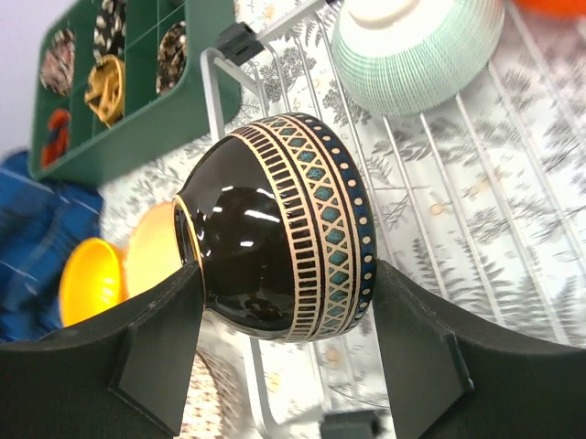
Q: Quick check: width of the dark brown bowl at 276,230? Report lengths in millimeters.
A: 80 mm.
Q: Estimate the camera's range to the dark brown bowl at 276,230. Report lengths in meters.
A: 0.128 m.
